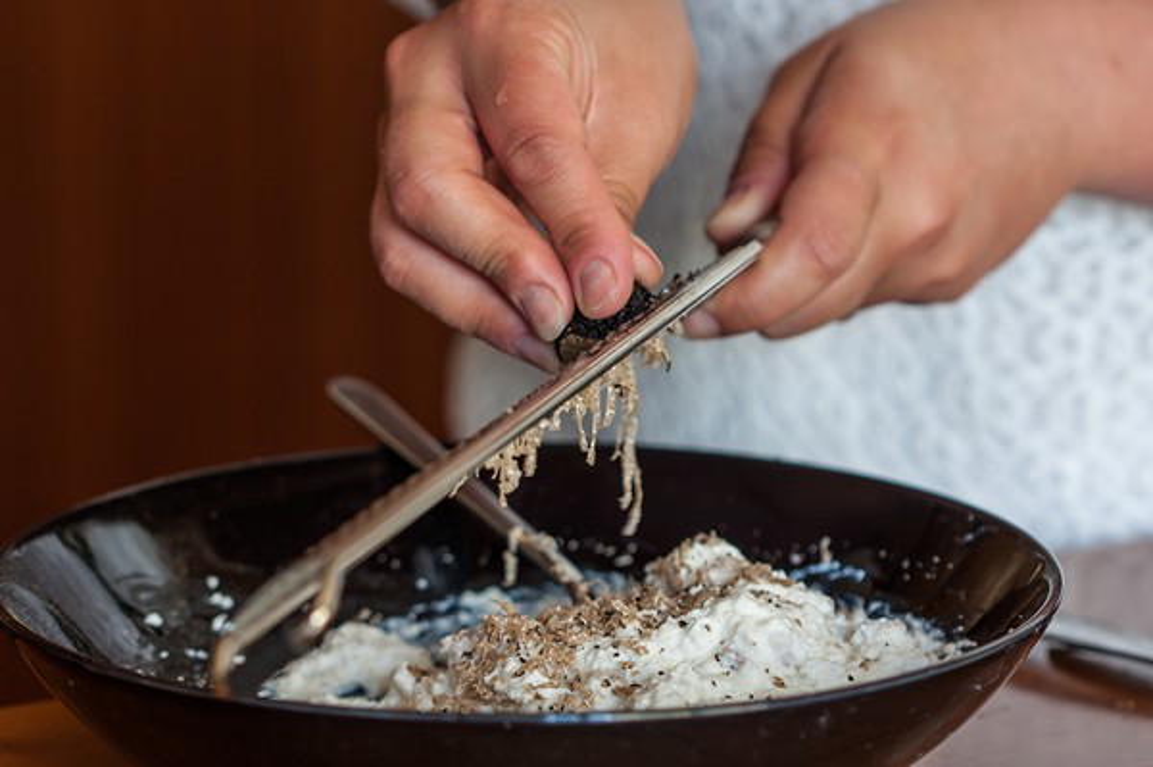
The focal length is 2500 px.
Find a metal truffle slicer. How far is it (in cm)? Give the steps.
Location: (442, 477)
Endpoints: (208, 669), (769, 227)
Apparent size = √((769 - 208)² + (669 - 227)²) = 714 px
Physical size ≈ 17.6 cm
Depth = focal length × physical size / apparent size = 2500 × 17.6 / 714 = 61.6 cm
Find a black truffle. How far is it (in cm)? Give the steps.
Location: (600, 327)
Endpoints: (558, 350), (652, 295)
Apparent size = √((652 - 558)² + (350 - 295)²) = 109 px
Physical size ≈ 3.2 cm
Depth = focal length × physical size / apparent size = 2500 × 3.2 / 109 = 73.4 cm
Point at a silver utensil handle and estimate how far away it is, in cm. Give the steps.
Location: (431, 452)
Endpoints: (333, 379), (587, 594)
Apparent size = √((587 - 333)² + (594 - 379)²) = 333 px
Physical size ≈ 11.2 cm
Depth = focal length × physical size / apparent size = 2500 × 11.2 / 333 = 84.1 cm
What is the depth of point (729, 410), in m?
1.075
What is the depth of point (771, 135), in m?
0.889
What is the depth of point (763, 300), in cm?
81.6
